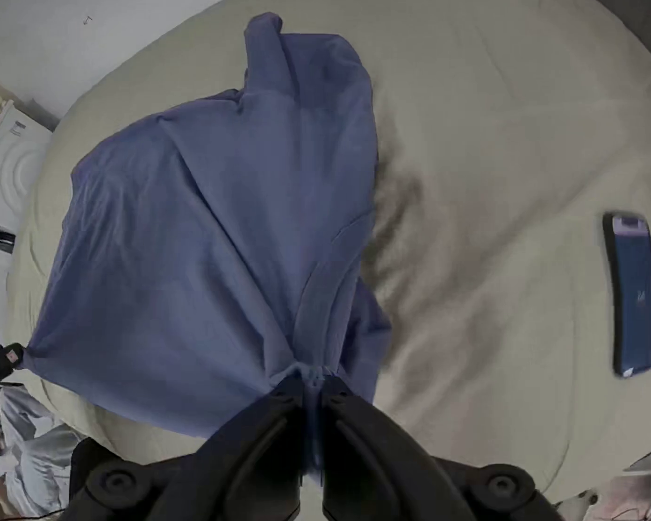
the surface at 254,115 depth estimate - 21.4 centimetres
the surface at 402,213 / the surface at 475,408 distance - 16.1 centimetres
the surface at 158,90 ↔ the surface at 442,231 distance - 54.9 centimetres
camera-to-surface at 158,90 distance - 38.0 centimetres
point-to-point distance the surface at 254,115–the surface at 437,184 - 17.2 centimetres
